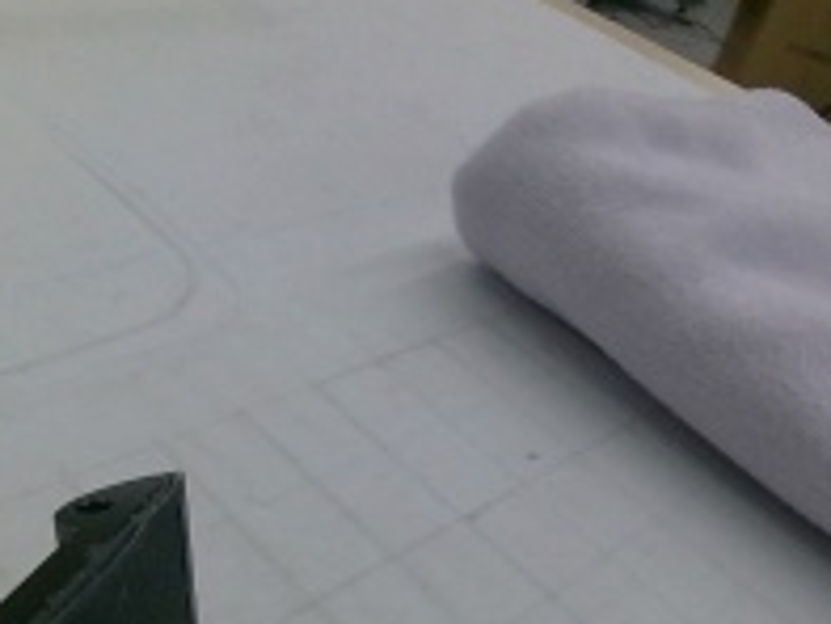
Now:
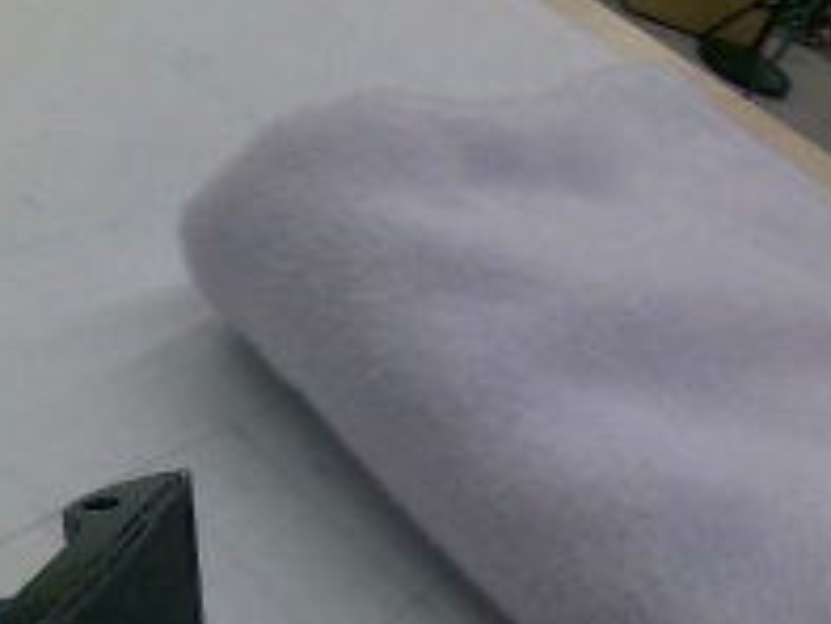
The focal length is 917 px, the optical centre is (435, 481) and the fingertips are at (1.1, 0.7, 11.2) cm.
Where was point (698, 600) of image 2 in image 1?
out of view
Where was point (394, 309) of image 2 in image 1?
[610, 216]
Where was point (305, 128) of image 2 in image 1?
[543, 109]
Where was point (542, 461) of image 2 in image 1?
[718, 305]
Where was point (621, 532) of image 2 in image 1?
[776, 346]
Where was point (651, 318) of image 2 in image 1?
[788, 229]
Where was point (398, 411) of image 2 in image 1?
[615, 278]
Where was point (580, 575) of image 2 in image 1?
[749, 371]
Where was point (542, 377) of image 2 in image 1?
[714, 258]
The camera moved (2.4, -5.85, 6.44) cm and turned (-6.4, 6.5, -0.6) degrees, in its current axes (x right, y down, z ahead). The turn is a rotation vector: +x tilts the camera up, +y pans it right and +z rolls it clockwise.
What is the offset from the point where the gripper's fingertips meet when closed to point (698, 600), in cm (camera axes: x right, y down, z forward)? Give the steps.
In image 1: out of view, so can't triangulate
Depth: about 13.3 cm
Right of the camera = (x - centre x) * depth / focal length = (698 - 435) * 13.3 / 917 = 3.8 cm
Down from the camera = (y - centre y) * depth / focal length = (600 - 481) * 13.3 / 917 = 1.7 cm
Offset = (right, down, depth) - fingertips = (3.8, 1.7, 13.3) - (1.1, 0.7, 11.2) = (2.7, 1.0, 2.1) cm
Is that point where the fingertips would close? no
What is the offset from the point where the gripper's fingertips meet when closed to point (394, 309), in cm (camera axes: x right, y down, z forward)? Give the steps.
In image 1: (610, 216)
Lens distortion: small
With the camera's turn undone = (610, 216) rotated by (6.4, -6.5, 0.6) degrees = (512, 107)
Disparity in y = 107 - 309 = -202 px
Pixels from centre = 107 - 481 = -374 px
Depth = (focal length * move down - pixels from centre * move ahead) / disparity = (917 * (-5.85) - (-374) * 6.44) / (-202) = (-5364.45 - (-2408.56)) / (-202) = -2955.89 / (-202) = 14.6 cm
Right of the camera = (x - centre x) * depth / focal length = (394 - 435) * 14.6 / 917 = -0.7 cm
Down from the camera = (y - centre y) * depth / focal length = (309 - 481) * 14.6 / 917 = -2.7 cm
Offset = (right, down, depth) - fingertips = (-0.7, -2.7, 14.6) - (1.1, 0.7, 11.2) = (-1.8, -3.4, 3.4) cm
Is that point where the fingertips would close? no
